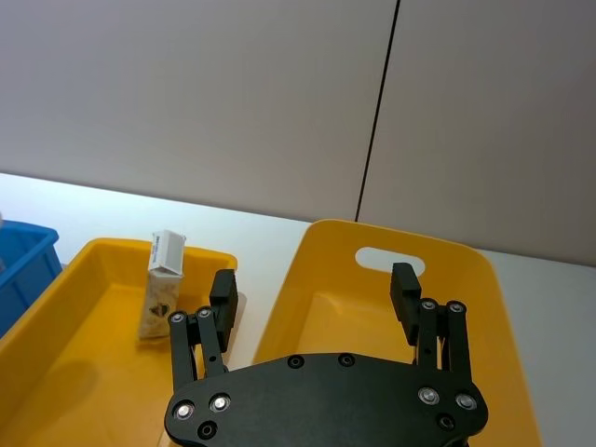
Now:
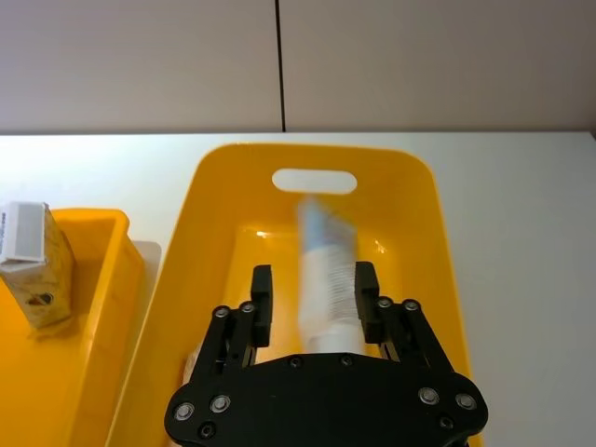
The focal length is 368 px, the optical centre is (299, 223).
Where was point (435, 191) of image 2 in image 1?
[495, 278]
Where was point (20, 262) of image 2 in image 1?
[166, 271]
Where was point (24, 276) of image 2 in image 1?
[164, 283]
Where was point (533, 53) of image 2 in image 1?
[571, 195]
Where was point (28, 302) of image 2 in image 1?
[151, 309]
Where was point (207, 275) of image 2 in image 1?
[293, 319]
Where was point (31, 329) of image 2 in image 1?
[135, 337]
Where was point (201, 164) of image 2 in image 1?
[309, 230]
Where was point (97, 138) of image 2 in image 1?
[205, 207]
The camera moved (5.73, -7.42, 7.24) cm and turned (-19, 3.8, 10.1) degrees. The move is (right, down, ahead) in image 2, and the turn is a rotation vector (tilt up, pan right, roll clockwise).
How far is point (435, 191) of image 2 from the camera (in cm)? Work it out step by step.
Same point in image 1: (495, 278)
Lens distortion: small
With the camera's turn undone = (495, 278) rotated by (19, -3.8, -10.1) degrees = (464, 123)
Shift in y = 123 - 191 = -68 px
Pixels from centre = 123 - 223 = -100 px
Depth = (focal length * move down - pixels from centre * move ahead) / shift = (368 * (-7.42) - (-100) * 7.24) / (-68) = (-2730.56 - (-724)) / (-68) = -2006.56 / (-68) = 29.5 cm
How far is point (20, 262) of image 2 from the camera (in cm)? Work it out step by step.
Same point in image 1: (166, 271)
Lens distortion: small
With the camera's turn undone = (166, 271) rotated by (19, -3.8, -10.1) degrees = (137, 174)
Shift in x = 137 - 20 = 117 px
Pixels from centre = 137 - 299 = -162 px
Depth = (focal length * move right - pixels from centre * move ahead) / shift = (368 * 5.73 - (-162) * 7.24) / 117 = (2108.64 - (-1172.88)) / 117 = 3281.52 / 117 = 28.0 cm
